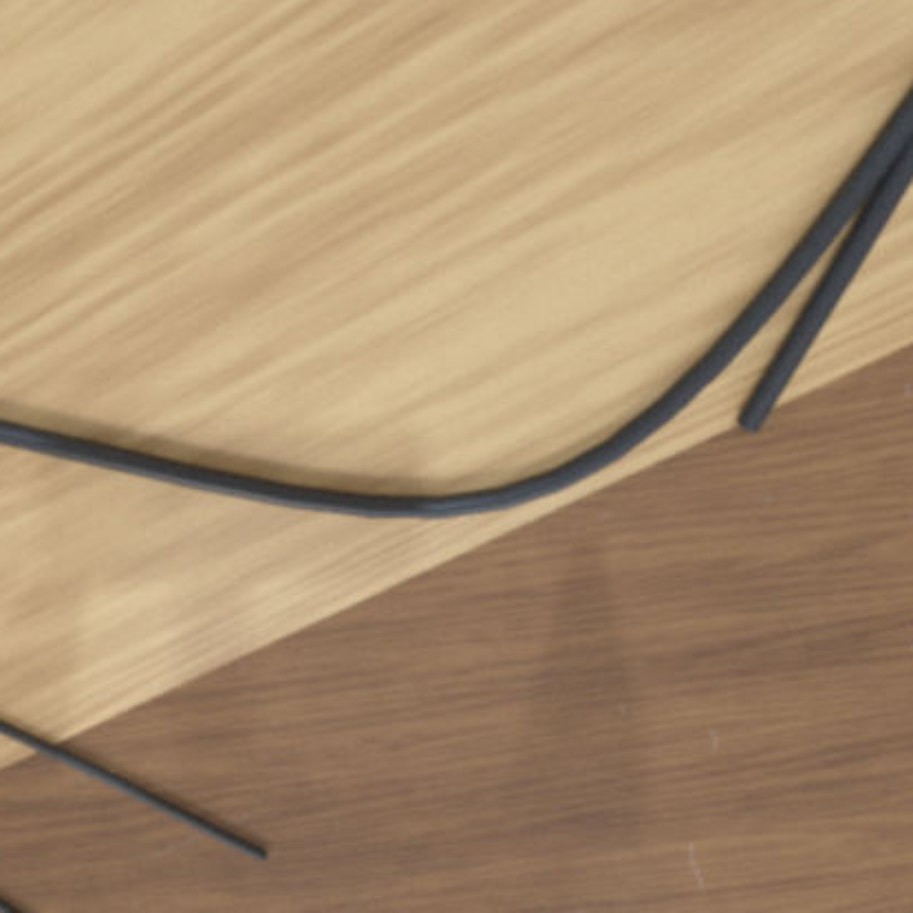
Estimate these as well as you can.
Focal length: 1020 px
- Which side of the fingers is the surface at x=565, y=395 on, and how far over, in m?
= right 0.036
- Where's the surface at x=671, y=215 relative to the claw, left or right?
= right
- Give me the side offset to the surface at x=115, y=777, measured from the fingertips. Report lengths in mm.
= left 83
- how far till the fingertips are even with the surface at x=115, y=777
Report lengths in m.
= 0.115
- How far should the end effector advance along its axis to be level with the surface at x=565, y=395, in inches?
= 4.8
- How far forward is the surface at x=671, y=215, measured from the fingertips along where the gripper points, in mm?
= 123
